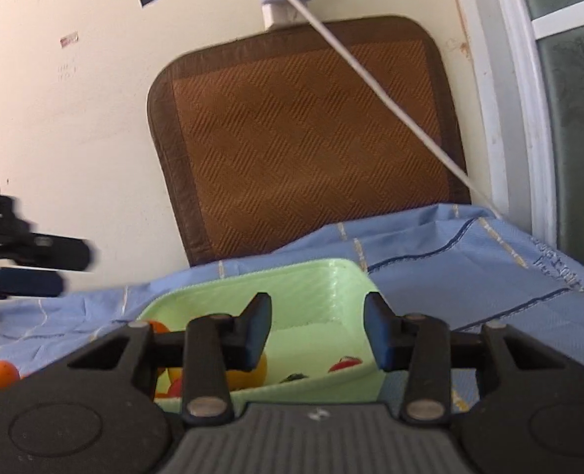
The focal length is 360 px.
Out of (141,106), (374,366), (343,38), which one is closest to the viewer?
(374,366)

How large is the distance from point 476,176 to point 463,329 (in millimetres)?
298

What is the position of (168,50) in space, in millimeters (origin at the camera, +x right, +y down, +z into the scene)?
(-161, -235, 412)

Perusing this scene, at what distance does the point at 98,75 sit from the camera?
1.361ft

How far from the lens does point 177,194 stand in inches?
17.34

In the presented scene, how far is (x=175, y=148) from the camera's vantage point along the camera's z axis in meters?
0.421

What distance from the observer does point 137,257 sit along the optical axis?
47.8cm

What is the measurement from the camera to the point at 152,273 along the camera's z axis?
48.5 centimetres

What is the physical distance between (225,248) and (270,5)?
301mm

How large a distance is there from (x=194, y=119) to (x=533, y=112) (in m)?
0.397

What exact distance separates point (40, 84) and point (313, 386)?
1.752 ft

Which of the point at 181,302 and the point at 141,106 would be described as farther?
the point at 141,106

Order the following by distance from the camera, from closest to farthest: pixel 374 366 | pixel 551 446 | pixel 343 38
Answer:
pixel 551 446, pixel 374 366, pixel 343 38

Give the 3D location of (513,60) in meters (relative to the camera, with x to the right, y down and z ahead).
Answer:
(0.280, -0.222, 0.369)

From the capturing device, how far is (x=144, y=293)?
1.506 ft

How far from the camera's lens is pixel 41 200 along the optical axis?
1.486 ft

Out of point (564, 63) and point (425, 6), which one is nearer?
point (564, 63)

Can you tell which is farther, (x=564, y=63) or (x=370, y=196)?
(x=370, y=196)

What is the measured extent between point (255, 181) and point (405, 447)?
409 mm

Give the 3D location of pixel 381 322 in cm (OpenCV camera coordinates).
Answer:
(2.5, 2.4, 10.0)

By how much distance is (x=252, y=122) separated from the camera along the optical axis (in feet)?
1.381

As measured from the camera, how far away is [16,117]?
0.420 meters

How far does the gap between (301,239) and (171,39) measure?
0.307 m
